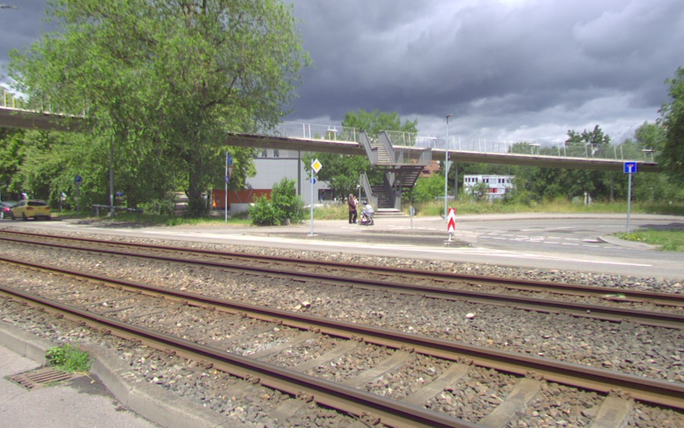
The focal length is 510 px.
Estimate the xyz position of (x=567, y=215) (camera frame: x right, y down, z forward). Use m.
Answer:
(14.78, 0.04, 34.22)

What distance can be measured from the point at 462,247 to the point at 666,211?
2615 centimetres

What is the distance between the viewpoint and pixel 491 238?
20368 mm

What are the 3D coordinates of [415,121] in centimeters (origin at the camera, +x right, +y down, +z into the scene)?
(975, -1201, 6816)

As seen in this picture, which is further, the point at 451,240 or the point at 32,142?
the point at 32,142

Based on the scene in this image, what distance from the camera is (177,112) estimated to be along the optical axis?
2858 centimetres

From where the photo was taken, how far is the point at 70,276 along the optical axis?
32.5 feet

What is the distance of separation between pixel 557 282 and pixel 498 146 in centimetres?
3711

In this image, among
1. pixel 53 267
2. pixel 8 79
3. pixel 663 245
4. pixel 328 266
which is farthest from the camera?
pixel 8 79

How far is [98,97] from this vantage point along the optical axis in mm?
27712

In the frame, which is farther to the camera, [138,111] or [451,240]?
[138,111]

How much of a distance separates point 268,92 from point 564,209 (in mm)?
21878

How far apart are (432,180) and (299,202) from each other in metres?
29.6

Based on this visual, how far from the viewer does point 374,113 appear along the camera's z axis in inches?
2757

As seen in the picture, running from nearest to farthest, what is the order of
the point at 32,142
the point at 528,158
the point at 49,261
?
the point at 49,261
the point at 528,158
the point at 32,142

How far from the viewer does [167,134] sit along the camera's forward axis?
2840cm

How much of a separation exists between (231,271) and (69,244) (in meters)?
10.7

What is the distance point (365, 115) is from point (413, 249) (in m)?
55.4

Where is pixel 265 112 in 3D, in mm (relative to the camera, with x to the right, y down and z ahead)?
(-4704, -6021, 30507)

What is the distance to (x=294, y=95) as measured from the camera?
29792 mm

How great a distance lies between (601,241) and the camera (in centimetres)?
1997

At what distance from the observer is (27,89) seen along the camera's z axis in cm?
2500

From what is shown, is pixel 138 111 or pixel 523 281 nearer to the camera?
pixel 523 281
